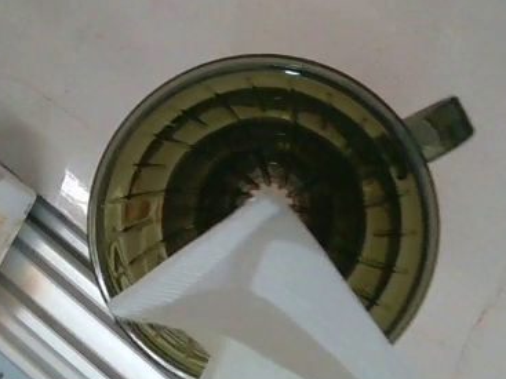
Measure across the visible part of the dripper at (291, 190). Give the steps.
Physical span: about 10.0 cm
Edges: (99, 163), (438, 212)
Span in the image = sqrt((438 - 99)^2 + (212 - 163)^2) = 343 px
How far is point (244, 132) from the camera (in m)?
0.18
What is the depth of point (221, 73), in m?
0.16
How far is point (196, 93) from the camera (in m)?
0.17
